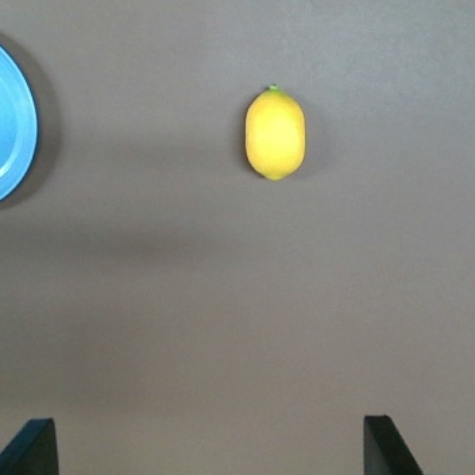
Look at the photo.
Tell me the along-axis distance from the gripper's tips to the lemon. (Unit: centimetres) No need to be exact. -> It's 34 centimetres.
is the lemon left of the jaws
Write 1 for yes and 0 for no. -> 0
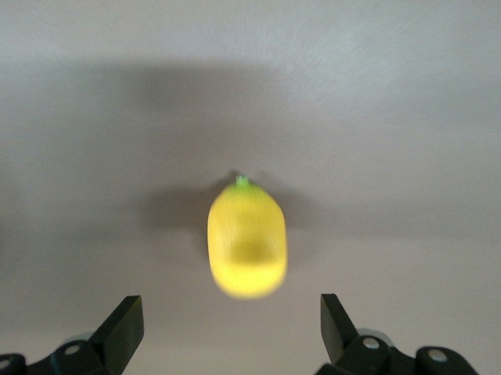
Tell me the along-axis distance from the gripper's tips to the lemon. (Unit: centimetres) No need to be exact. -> It's 4 centimetres.
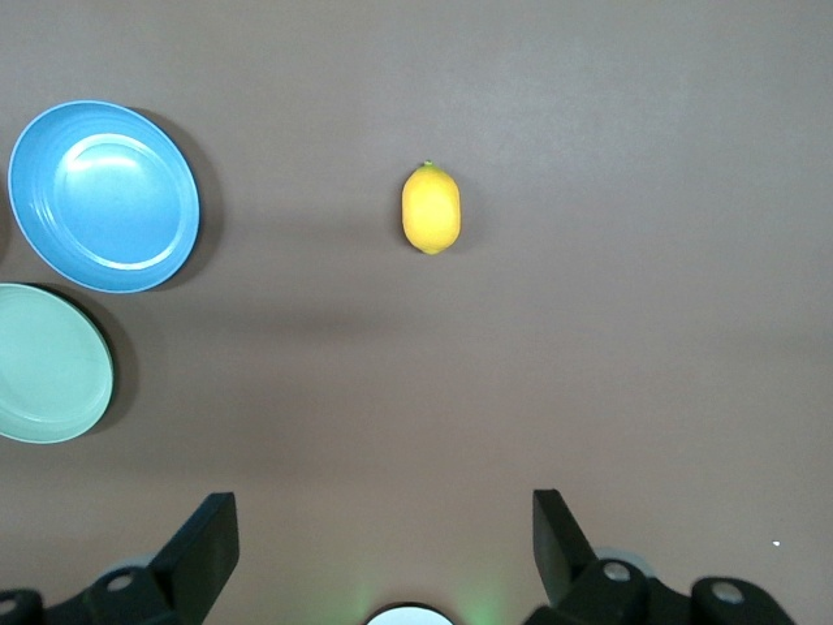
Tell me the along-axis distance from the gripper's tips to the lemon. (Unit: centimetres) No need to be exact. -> It's 33 centimetres.
